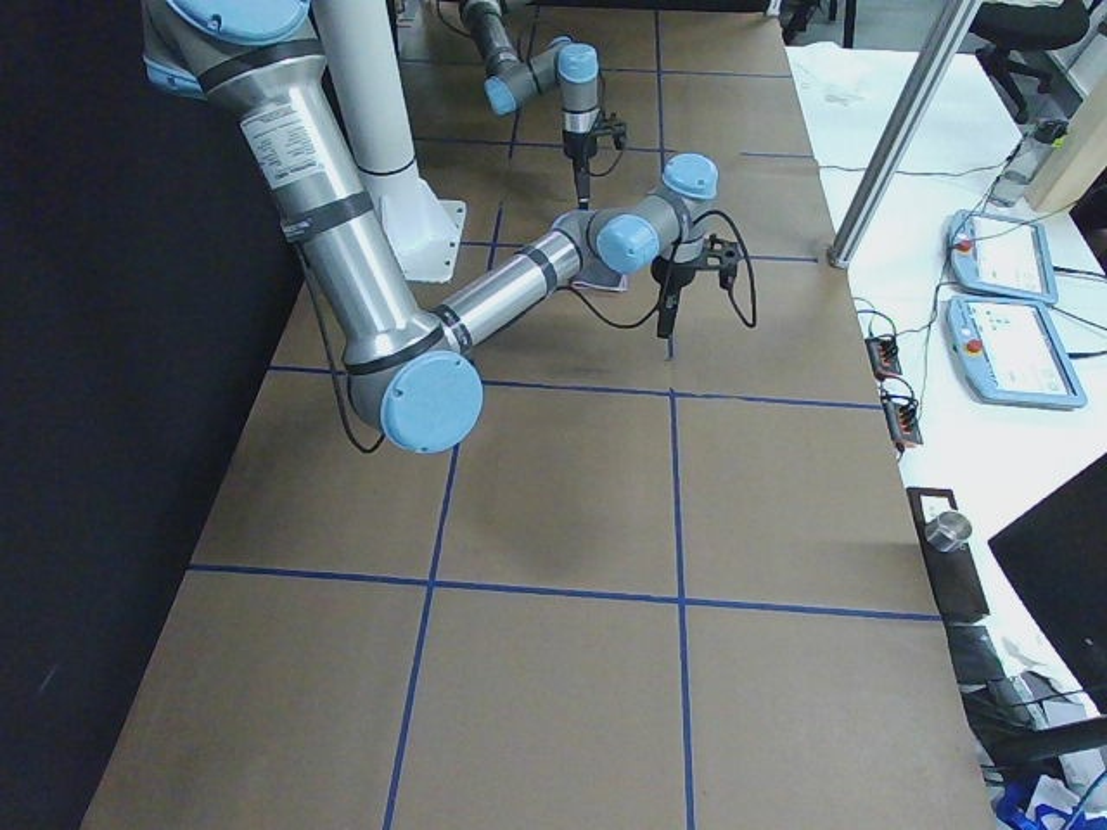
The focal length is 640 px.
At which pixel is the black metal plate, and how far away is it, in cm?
(959, 590), 105.5 cm
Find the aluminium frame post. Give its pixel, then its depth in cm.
(908, 123), 114.2 cm
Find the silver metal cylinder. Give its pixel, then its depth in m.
(950, 529), 1.094 m
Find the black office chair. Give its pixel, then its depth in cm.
(1005, 35), 305.6 cm
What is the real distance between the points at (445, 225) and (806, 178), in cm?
92.0
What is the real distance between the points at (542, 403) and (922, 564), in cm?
70.0
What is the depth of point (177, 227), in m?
1.066
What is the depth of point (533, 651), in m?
0.962
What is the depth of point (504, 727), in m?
0.906
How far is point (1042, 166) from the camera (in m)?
1.667
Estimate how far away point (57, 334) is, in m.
0.822
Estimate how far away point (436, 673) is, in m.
0.945
